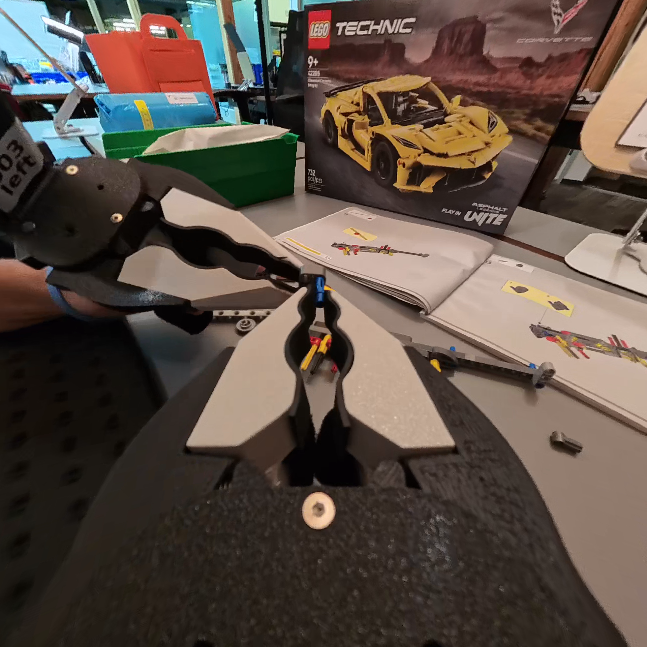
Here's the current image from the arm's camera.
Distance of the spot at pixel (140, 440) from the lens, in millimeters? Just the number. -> 66
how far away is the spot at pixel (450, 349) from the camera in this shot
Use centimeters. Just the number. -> 24.9
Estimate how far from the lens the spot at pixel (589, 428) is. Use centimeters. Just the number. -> 20.1
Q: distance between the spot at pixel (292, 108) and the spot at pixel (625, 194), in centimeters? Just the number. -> 333.2
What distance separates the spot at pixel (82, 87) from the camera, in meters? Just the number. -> 0.911
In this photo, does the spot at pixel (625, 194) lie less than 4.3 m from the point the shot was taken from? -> Yes
